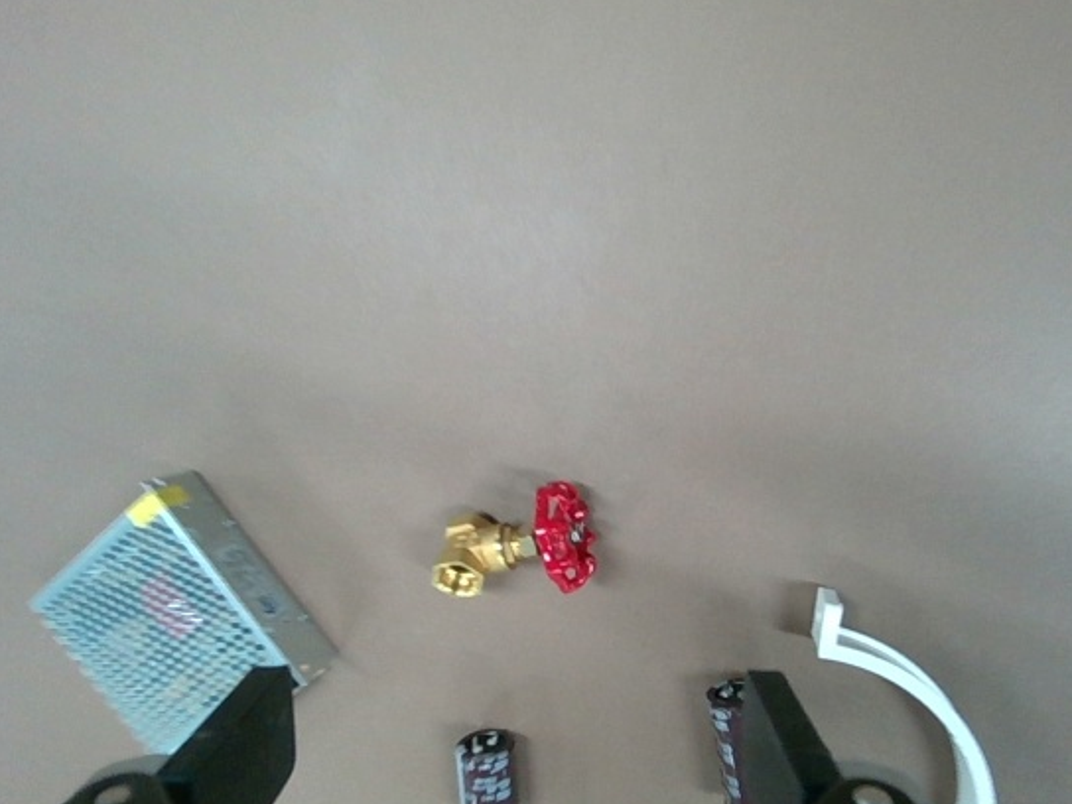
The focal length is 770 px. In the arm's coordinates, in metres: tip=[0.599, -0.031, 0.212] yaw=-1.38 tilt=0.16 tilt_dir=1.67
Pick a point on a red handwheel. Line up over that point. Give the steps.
Red handwheel: pixel (564, 536)
Going straight down, the gripper lands at: (615, 514)
Offset right in the image ≈ -0.019 m
Offset up in the image ≈ -0.001 m
Image right, in the arm's axes = (cos(yaw), sin(yaw)) = (cos(-1.38), sin(-1.38)) = (0.190, -0.982)
Image up, in the arm's axes = (-sin(yaw), cos(yaw)) = (0.982, 0.190)
Move = offset right · image right + offset up · image up = -0.019 · (0.190, -0.982) + (-0.001) · (0.982, 0.190) = (-0.005, 0.018) m
New position = tip + move = (0.599, -0.031) + (-0.005, 0.018) = (0.594, -0.013) m
Distance to move = √((-0.005)² + 0.018²) = 0.019 m
Lined up before moving (within 0.02 m)? 0.019 < 0.02, so yes
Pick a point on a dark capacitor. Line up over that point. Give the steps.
Dark capacitor: pixel (487, 785)
Going straight down, the gripper lands at: (615, 514)
Offset right in the image ≈ -0.064 m
Offset up in the image ≈ -0.132 m
Image right, in the arm's axes = (cos(yaw), sin(yaw)) = (cos(-1.38), sin(-1.38)) = (0.190, -0.982)
Image up, in the arm's axes = (-sin(yaw), cos(yaw)) = (0.982, 0.190)
Move = offset right · image right + offset up · image up = -0.064 · (0.190, -0.982) + (-0.132) · (0.982, 0.190) = (-0.142, 0.038) m
New position = tip + move = (0.599, -0.031) + (-0.142, 0.038) = (0.457, 0.007) m
Distance to move = √((-0.142)² + 0.038²) = 0.147 m
Lined up before moving (within 0.02 m)? 0.147 ≥ 0.02, so no
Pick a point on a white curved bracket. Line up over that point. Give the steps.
White curved bracket: pixel (913, 682)
Going straight down, the gripper lands at: (615, 514)
Offset right in the image ≈ 0.134 m
Offset up in the image ≈ -0.070 m
Image right, in the arm's axes = (cos(yaw), sin(yaw)) = (cos(-1.38), sin(-1.38)) = (0.190, -0.982)
Image up, in the arm's axes = (-sin(yaw), cos(yaw)) = (0.982, 0.190)
Move = offset right · image right + offset up · image up = 0.134 · (0.190, -0.982) + (-0.070) · (0.982, 0.190) = (-0.043, -0.145) m
New position = tip + move = (0.599, -0.031) + (-0.043, -0.145) = (0.556, -0.176) m
Distance to move = √((-0.043)² + (-0.145)²) = 0.151 m
Lined up before moving (within 0.02 m)? 0.151 ≥ 0.02, so no
